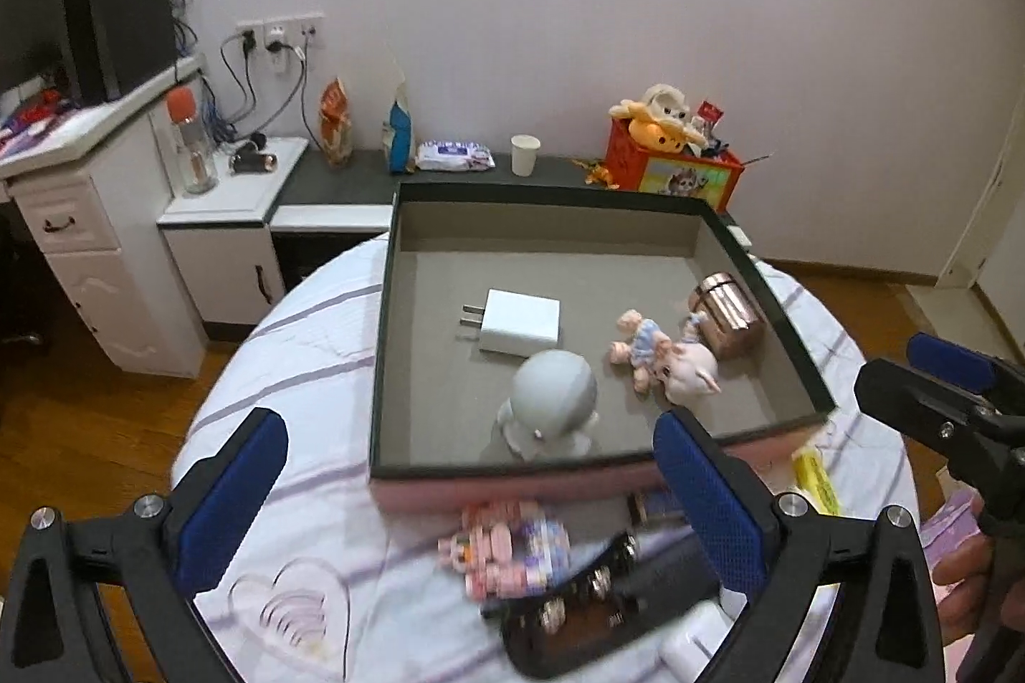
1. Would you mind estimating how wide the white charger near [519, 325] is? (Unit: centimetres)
4.2 centimetres
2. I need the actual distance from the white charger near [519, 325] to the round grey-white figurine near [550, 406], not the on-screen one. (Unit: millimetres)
91 millimetres
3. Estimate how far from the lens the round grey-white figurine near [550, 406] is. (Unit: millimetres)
199 millimetres
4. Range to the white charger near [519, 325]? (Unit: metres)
0.285 metres
